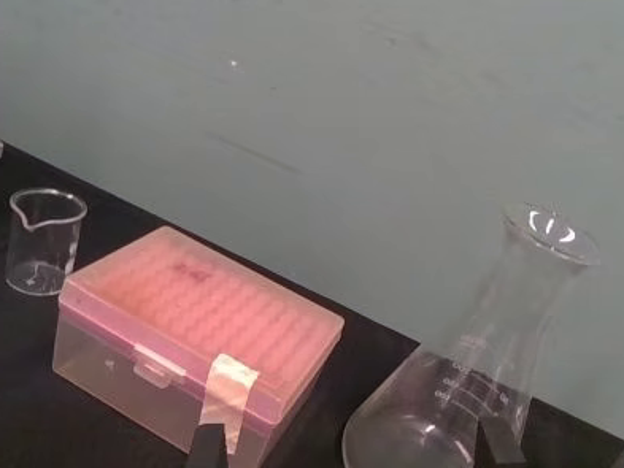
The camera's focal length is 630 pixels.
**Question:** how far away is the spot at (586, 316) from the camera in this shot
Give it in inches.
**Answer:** 25.6 inches or so.

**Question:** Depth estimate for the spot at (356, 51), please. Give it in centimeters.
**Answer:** It's 63.3 centimeters away.

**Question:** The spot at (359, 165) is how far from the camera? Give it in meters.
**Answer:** Looks like 0.675 meters.

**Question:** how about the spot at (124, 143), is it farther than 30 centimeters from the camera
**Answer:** Yes.

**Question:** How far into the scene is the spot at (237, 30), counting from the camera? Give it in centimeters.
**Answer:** Estimated at 66.7 centimeters.

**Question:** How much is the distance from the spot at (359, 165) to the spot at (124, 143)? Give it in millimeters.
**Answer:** ~299 millimeters

